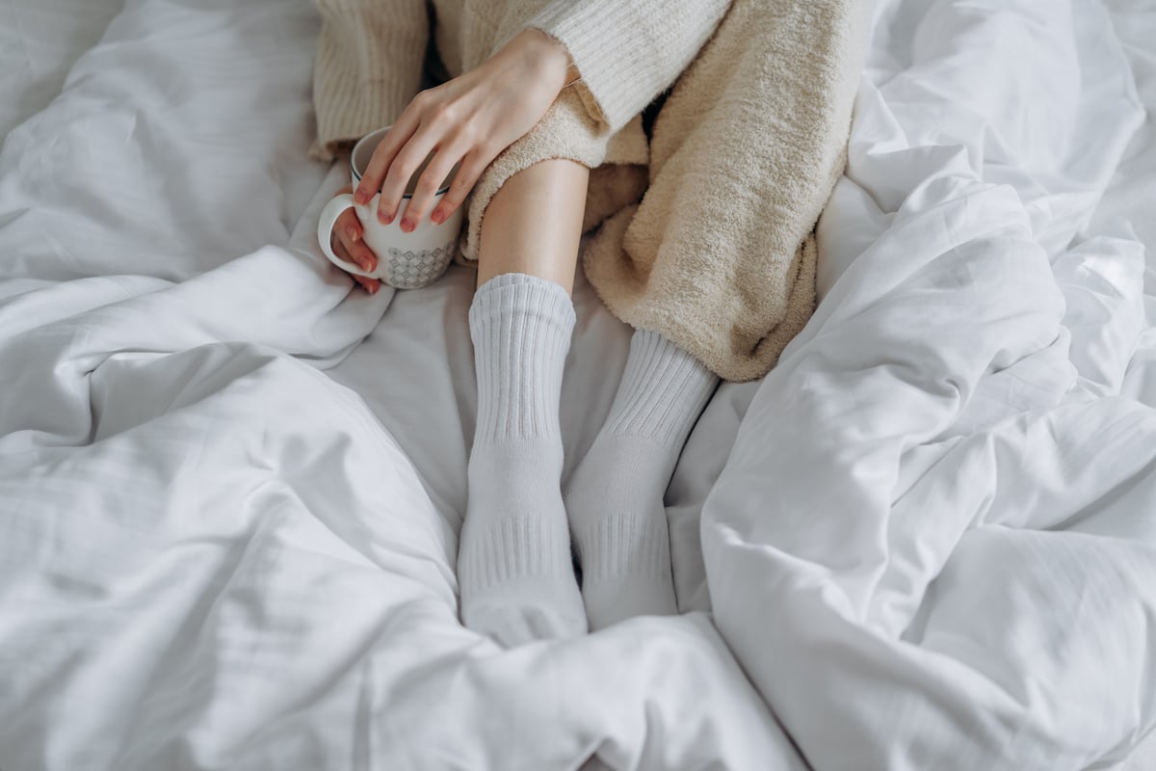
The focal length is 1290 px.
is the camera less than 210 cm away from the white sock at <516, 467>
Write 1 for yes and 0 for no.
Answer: 1
